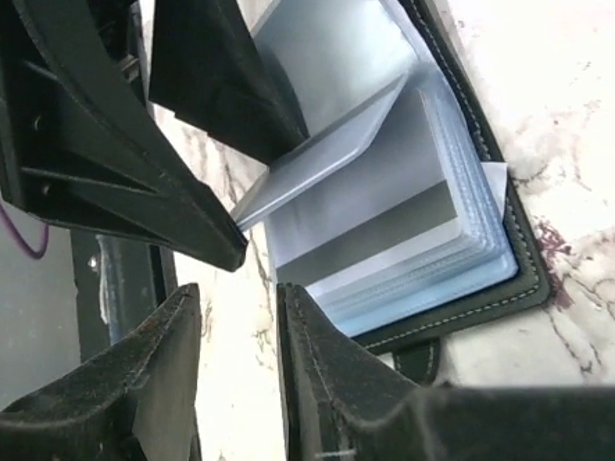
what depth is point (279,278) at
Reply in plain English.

Roughly 22.5 cm from the viewpoint.

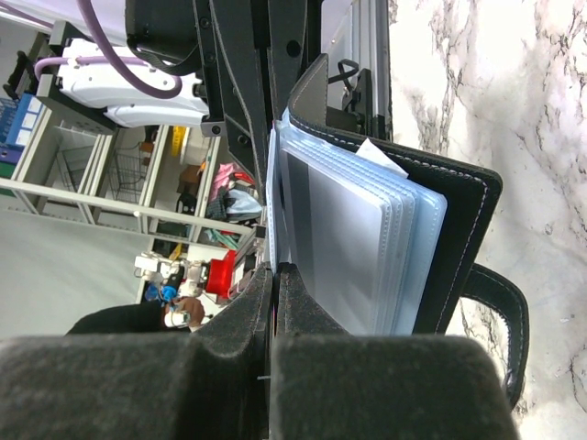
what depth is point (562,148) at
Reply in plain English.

Roughly 20.7 cm from the viewpoint.

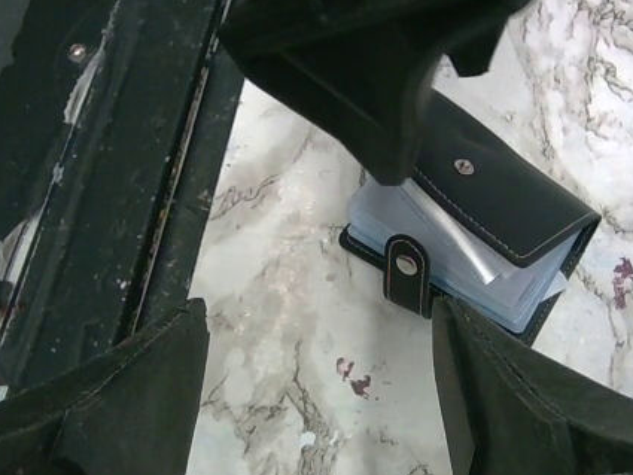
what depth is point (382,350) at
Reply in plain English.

Roughly 27.3 cm from the viewpoint.

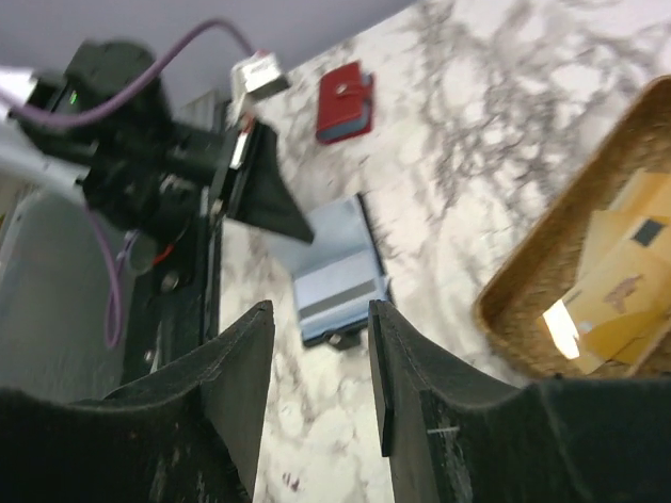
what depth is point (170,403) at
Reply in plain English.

Roughly 6.4 cm from the viewpoint.

